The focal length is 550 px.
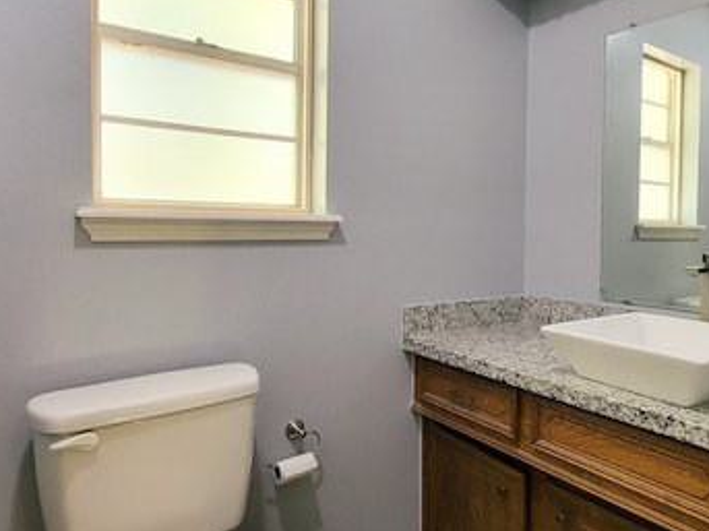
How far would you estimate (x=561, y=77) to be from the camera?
1.95 meters

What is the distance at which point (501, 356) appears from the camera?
1.59 meters

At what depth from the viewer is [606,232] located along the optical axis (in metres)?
1.82

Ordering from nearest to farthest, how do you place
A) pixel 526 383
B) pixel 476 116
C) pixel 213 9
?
pixel 526 383 < pixel 213 9 < pixel 476 116

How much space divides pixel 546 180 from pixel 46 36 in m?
1.63

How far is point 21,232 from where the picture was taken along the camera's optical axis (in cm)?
135

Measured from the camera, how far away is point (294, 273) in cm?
168

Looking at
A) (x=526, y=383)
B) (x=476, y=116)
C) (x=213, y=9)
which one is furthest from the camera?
(x=476, y=116)

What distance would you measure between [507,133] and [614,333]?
91 centimetres

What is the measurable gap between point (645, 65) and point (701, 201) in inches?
19.3

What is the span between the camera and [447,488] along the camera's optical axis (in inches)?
73.5

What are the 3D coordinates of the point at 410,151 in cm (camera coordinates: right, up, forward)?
(20, 39, 185)

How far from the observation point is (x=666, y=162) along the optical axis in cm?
167

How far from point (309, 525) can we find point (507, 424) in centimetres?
72

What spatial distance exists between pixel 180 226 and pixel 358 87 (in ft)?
2.29

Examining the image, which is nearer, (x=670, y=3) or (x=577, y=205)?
(x=670, y=3)

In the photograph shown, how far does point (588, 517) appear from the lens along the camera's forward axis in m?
1.36

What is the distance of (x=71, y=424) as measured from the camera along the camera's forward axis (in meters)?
1.24

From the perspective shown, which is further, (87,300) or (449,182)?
(449,182)

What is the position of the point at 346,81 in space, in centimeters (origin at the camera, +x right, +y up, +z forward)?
(-1, 58, 171)

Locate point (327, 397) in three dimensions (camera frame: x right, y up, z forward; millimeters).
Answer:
(-69, -414, 1774)

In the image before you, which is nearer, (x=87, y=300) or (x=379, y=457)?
(x=87, y=300)

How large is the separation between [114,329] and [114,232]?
242 millimetres
